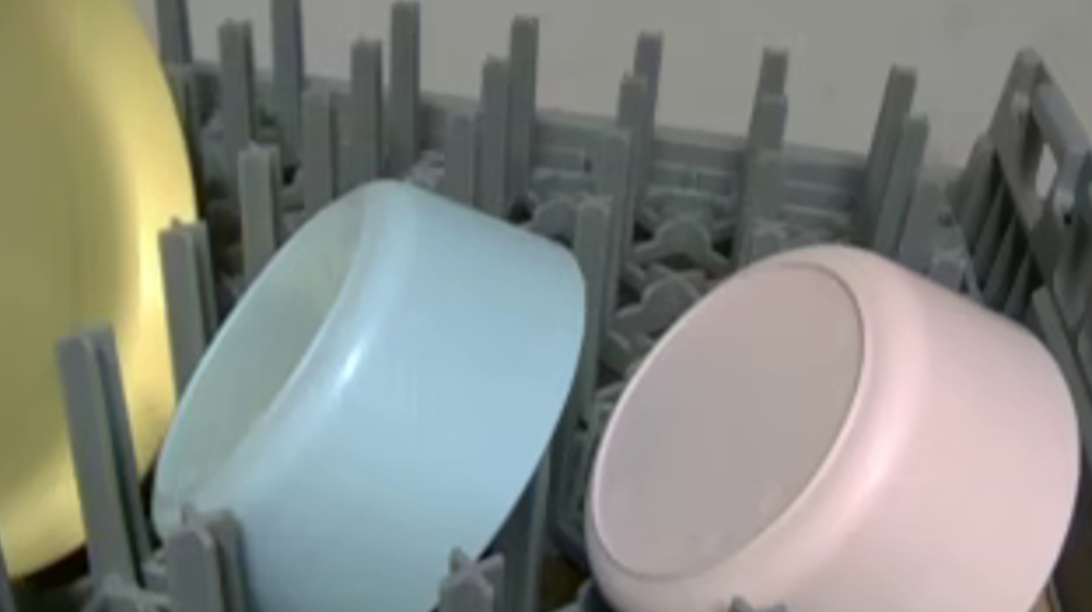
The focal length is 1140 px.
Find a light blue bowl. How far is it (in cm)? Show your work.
Pixel: (379, 389)
Edges: (252, 598), (492, 220)
Size in pixels = sqrt((492 - 252)^2 + (598 - 220)^2) = 448 px
True size ≈ 9.6 cm
Depth = focal length * true size / size in pixels = 1140 * 9.6 / 448 = 24.4 cm
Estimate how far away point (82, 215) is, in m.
0.324
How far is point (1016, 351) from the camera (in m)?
0.241
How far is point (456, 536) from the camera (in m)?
0.227
